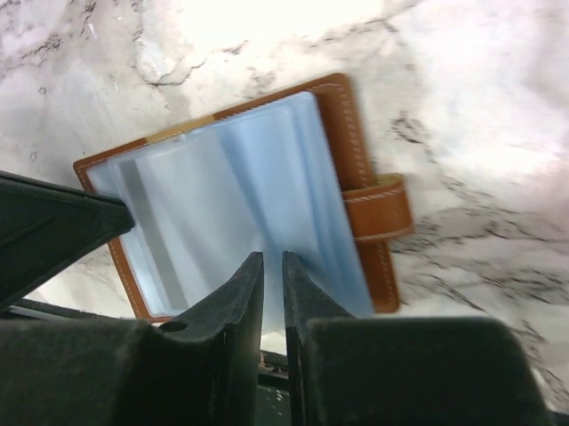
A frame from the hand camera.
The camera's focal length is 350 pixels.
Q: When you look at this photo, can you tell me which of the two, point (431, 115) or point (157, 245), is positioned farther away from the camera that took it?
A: Point (157, 245), by depth.
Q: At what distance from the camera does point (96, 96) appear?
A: Looks like 17.3 cm.
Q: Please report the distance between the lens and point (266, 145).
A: Close to 14.1 cm.
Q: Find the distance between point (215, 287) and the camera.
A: Depth: 17.8 cm.
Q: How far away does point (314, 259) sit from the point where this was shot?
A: 14.8 cm.
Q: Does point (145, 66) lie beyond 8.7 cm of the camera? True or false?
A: True
